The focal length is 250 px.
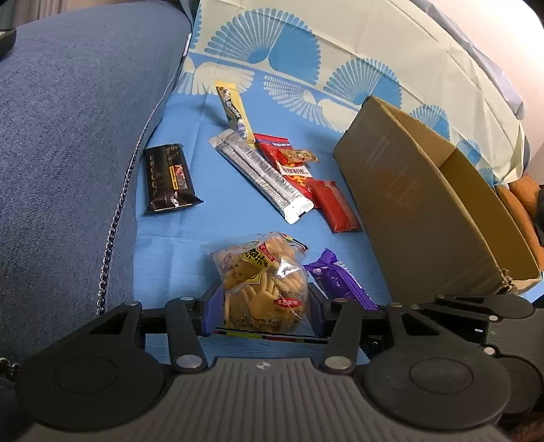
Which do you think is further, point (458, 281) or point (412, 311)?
point (458, 281)

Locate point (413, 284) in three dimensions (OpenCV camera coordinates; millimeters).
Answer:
(163, 62, 240)

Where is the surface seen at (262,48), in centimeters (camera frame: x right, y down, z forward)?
(-0.7, -41.3, 47.7)

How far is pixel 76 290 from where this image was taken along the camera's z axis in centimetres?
9.8

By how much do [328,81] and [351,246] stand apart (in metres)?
0.48

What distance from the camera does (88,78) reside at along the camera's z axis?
3.98 inches

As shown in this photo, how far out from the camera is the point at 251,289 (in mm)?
141

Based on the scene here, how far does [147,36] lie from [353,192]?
0.35 metres

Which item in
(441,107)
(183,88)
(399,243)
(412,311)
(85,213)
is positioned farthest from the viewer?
(441,107)

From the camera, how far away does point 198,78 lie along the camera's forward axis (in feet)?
1.49

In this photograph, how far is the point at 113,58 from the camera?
128mm

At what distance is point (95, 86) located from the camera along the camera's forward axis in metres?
0.11

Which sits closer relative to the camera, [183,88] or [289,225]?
[289,225]

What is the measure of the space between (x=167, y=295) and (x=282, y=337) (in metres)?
0.10

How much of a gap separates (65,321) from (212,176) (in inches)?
9.17

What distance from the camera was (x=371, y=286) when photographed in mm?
267

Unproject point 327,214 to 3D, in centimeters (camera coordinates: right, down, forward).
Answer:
(7.7, -1.7, 30.6)

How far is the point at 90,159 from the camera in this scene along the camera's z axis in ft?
0.37

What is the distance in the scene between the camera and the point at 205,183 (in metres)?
0.28

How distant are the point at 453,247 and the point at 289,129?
13.46 inches

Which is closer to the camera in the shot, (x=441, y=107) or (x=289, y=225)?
(x=289, y=225)

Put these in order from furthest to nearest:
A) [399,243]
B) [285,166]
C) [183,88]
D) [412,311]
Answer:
1. [183,88]
2. [285,166]
3. [399,243]
4. [412,311]

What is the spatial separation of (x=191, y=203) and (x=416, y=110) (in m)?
0.78
